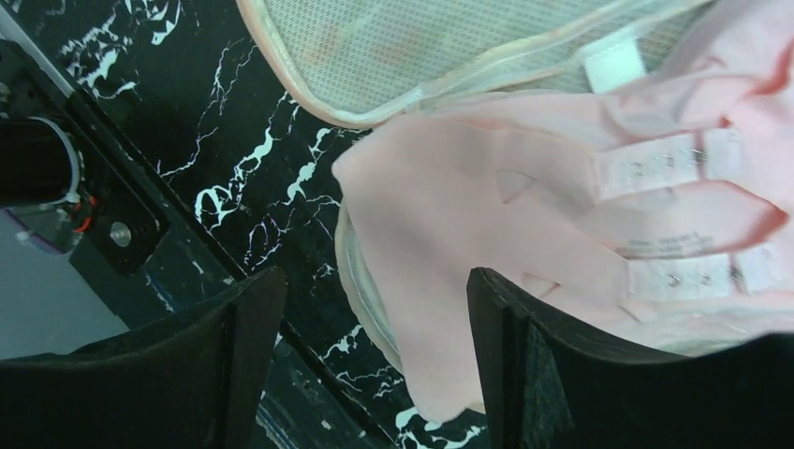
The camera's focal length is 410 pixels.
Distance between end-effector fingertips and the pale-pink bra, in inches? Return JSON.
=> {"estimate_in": 4.0}
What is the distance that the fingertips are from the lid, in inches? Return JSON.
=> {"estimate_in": 5.4}
